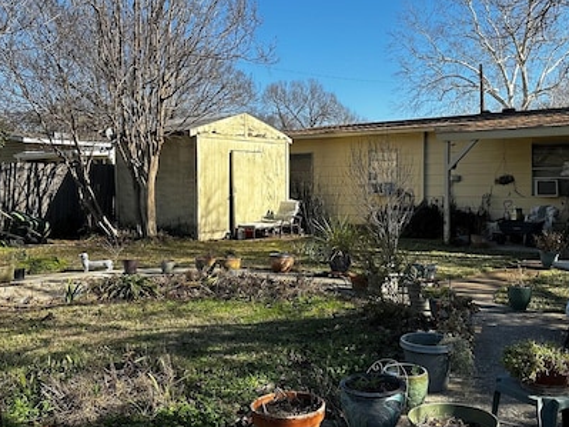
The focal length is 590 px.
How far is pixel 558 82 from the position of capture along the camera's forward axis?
2443 cm

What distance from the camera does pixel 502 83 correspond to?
2470 centimetres

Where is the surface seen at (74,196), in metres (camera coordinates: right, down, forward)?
(-5.07, -0.43, 14.97)

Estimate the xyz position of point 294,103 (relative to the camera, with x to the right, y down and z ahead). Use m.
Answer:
(0.79, -8.17, 43.60)

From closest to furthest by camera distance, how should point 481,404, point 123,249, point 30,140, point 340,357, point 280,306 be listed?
1. point 481,404
2. point 340,357
3. point 280,306
4. point 123,249
5. point 30,140

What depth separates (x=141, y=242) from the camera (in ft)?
41.9

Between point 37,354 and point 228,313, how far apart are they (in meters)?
2.02

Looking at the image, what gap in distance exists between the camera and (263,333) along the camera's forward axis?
5498 millimetres

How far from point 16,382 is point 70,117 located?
8.88 metres

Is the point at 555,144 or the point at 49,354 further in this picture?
the point at 555,144

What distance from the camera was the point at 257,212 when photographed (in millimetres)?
14385

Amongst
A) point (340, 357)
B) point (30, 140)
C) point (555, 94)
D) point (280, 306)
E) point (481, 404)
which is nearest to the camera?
point (481, 404)

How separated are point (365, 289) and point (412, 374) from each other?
3.01 meters

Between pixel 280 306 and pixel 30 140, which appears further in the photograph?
pixel 30 140

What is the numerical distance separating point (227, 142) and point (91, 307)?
7.53m

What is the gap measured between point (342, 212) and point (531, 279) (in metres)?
7.86

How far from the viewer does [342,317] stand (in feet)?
19.2

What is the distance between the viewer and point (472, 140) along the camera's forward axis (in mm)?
12265

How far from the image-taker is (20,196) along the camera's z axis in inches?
554

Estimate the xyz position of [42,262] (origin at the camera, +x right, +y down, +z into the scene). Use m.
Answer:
(-3.81, 0.76, 9.81)

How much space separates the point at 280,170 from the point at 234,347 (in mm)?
10228

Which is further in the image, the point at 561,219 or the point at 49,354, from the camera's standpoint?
the point at 561,219

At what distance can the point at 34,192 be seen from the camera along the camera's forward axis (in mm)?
14364
